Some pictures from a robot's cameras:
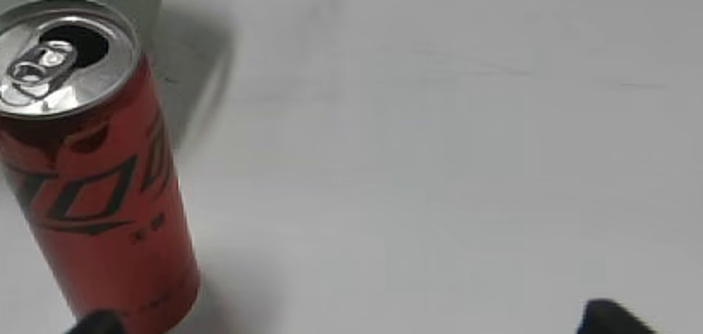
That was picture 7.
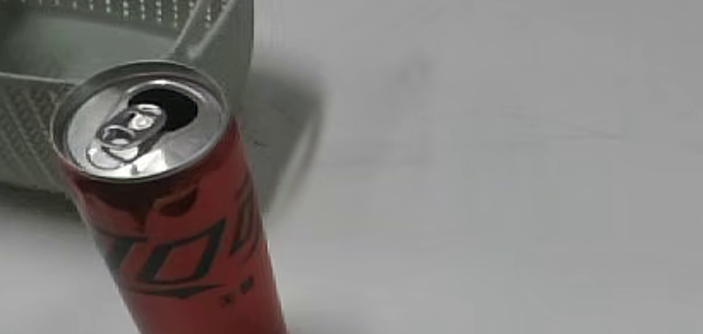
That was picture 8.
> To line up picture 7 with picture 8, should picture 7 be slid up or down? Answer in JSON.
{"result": "down"}
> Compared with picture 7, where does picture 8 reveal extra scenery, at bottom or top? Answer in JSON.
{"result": "top"}
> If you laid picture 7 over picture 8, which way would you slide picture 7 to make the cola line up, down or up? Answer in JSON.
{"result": "down"}
